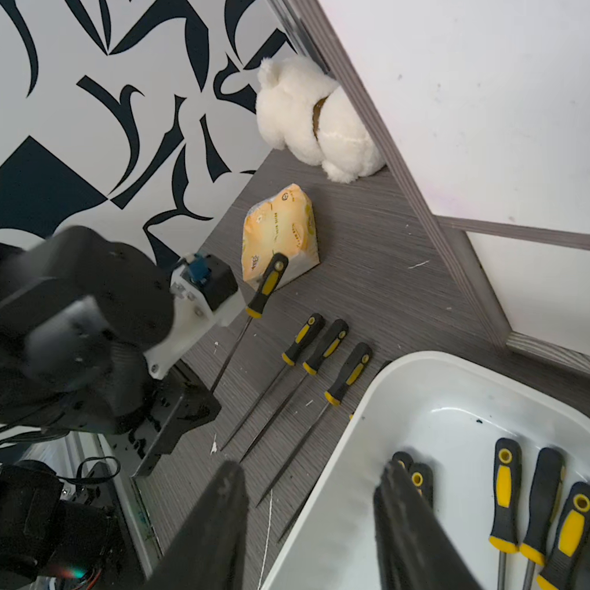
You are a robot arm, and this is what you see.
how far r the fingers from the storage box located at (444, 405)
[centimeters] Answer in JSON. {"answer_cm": 23.9}
